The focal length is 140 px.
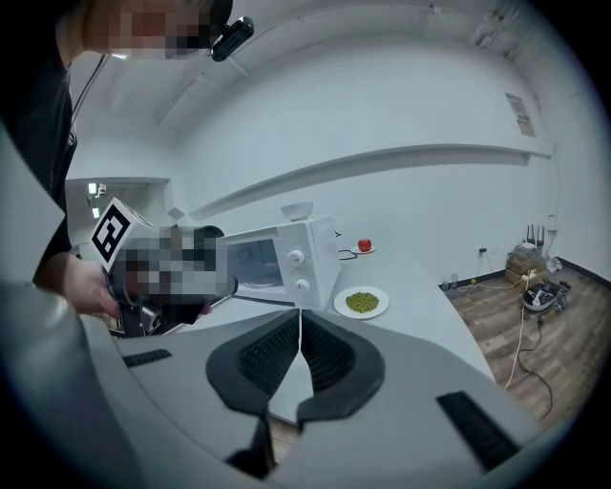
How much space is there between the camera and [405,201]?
116.3 cm

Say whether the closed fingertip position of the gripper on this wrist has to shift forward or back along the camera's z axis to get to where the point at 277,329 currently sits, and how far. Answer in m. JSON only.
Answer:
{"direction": "back", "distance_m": 0.023}

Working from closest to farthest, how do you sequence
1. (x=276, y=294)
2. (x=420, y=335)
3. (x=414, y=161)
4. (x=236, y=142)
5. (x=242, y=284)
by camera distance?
(x=420, y=335)
(x=276, y=294)
(x=242, y=284)
(x=414, y=161)
(x=236, y=142)

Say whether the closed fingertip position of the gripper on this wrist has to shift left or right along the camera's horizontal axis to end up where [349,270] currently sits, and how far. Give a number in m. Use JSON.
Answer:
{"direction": "right", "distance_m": 0.211}

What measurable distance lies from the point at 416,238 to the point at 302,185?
50.10 inches

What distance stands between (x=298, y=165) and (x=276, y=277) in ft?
3.756

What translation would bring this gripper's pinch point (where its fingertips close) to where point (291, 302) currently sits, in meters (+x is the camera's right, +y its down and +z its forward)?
(-0.030, 0.135, 0.324)

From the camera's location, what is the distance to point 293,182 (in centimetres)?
147.4

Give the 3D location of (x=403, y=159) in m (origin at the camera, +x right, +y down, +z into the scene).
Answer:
(0.930, -0.763, 1.080)

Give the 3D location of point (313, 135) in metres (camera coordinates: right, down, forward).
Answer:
(0.096, -1.003, 1.175)

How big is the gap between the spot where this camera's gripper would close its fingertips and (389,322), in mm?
299

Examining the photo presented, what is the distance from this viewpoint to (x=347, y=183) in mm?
1309

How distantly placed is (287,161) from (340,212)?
2.381ft

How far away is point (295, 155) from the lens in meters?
1.279

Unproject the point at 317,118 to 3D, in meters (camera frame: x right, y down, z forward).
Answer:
(0.133, -1.165, 1.121)

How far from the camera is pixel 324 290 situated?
0.371 meters

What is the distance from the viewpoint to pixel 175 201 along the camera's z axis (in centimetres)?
186.0

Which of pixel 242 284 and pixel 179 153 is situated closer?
pixel 242 284

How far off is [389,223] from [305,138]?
3.770 feet

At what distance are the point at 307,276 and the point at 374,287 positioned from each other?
24.9cm

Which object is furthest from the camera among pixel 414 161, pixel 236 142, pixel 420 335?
pixel 236 142

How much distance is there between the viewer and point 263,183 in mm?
1537

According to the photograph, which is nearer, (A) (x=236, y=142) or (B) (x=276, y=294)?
(B) (x=276, y=294)

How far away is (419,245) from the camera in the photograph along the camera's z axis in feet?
3.938

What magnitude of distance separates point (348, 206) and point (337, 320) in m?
1.388

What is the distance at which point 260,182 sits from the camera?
149.1 centimetres

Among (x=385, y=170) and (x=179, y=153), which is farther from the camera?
(x=179, y=153)
